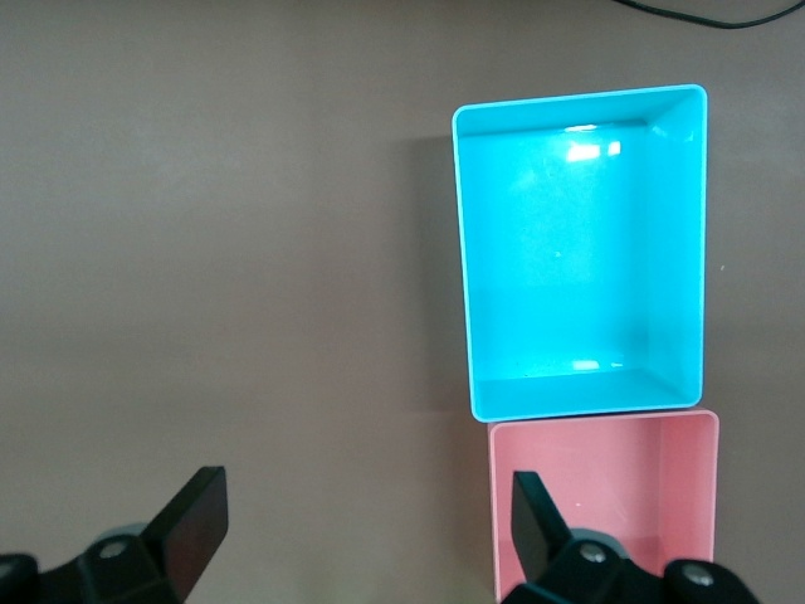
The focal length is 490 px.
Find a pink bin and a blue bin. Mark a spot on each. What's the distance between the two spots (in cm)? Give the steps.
Pink bin: pixel (627, 477), depth ≈ 62.5 cm
Blue bin: pixel (582, 188), depth ≈ 56.9 cm
Offset in the image plane ≈ 36.9 cm
Depth offset = 62.5 - 56.9 = 5.6 cm
Total distance = sqrt(offset in the image plane^2 + depth offset^2) = sqrt(36.9^2 + 5.6^2) = 37.3 cm
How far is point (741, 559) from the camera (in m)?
0.640
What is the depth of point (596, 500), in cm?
63.2
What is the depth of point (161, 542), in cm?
11.3
